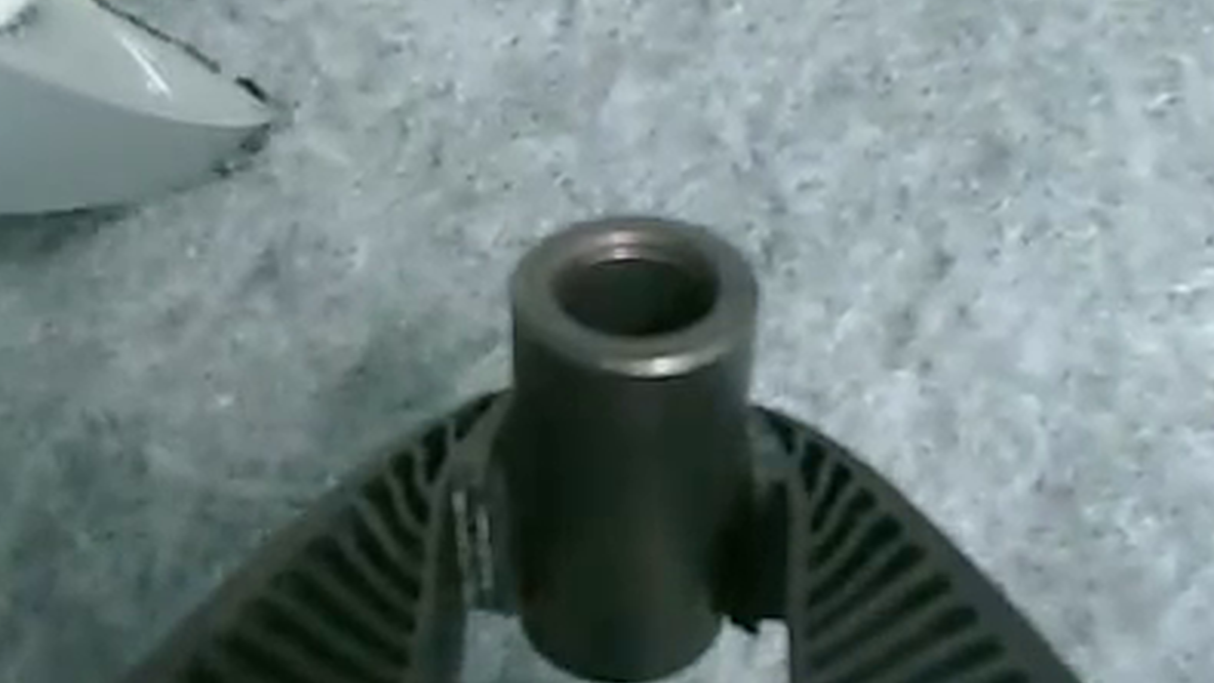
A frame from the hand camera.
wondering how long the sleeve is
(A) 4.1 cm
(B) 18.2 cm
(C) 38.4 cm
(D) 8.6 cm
(A)
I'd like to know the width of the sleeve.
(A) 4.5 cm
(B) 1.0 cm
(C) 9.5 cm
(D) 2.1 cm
(D)
